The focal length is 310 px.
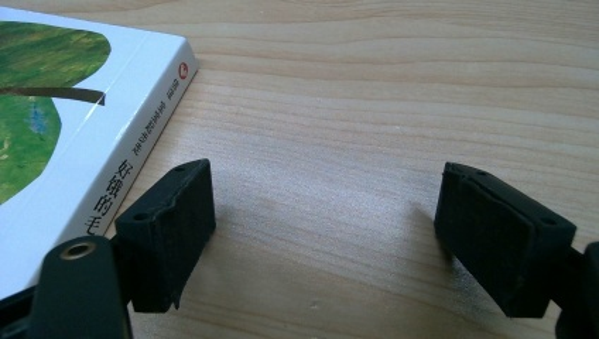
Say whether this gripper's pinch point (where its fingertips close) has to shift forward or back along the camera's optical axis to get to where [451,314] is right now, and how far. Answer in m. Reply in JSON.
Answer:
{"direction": "back", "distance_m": 0.023}

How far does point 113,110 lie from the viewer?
104mm

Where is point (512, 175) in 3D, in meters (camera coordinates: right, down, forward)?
(0.077, 0.002, 0.110)

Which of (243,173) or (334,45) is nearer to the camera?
(243,173)

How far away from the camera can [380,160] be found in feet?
0.37

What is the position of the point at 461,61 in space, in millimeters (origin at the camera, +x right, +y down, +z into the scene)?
(73, -49, 136)

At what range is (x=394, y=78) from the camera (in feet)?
0.43

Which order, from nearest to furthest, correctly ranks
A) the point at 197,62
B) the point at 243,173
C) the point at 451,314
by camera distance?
the point at 451,314, the point at 243,173, the point at 197,62

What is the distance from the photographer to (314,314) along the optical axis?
3.53 inches

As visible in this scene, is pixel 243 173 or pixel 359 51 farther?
pixel 359 51

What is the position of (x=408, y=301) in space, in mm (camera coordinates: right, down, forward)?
(33, 39, 91)

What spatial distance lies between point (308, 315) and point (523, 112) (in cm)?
11.5

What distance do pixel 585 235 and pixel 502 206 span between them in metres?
0.06

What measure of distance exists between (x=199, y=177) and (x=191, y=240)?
0.054 feet

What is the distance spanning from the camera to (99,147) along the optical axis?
97mm

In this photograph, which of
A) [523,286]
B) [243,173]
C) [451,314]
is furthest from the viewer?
[243,173]

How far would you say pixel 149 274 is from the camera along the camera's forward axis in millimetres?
62

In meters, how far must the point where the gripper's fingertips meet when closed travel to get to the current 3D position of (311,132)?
0.02

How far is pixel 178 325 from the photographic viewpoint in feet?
0.29

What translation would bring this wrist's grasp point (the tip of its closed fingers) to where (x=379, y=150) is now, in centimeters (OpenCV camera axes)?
(2.1, -1.6, 0.3)

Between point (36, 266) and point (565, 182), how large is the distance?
0.551 ft

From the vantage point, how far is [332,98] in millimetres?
127

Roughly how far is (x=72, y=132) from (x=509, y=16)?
0.646ft

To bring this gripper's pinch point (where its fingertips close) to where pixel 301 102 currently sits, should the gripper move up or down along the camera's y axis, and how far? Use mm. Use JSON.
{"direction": "up", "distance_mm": 36}

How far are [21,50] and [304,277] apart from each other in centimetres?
13.7

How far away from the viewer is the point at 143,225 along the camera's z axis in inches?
2.33

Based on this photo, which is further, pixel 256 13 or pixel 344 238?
pixel 256 13
